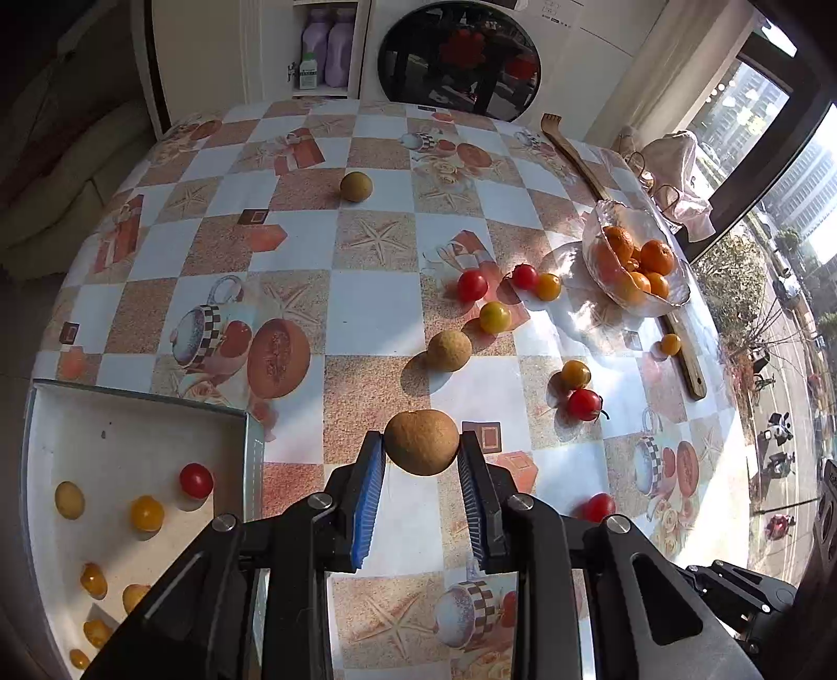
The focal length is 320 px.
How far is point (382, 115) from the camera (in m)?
0.323
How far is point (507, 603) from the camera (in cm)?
14.9
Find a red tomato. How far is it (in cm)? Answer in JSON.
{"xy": [196, 480], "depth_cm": 13.1}
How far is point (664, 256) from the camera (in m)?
0.240
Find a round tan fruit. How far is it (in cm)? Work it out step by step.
Pixel: (419, 440)
Edges: (384, 442), (458, 442)
Apparent size = 458 - 384 = 74 px
Actual size ≈ 2.6 cm
Distance = focal length · actual size / apparent size = 320 · 2.6 / 74 = 11.2 cm
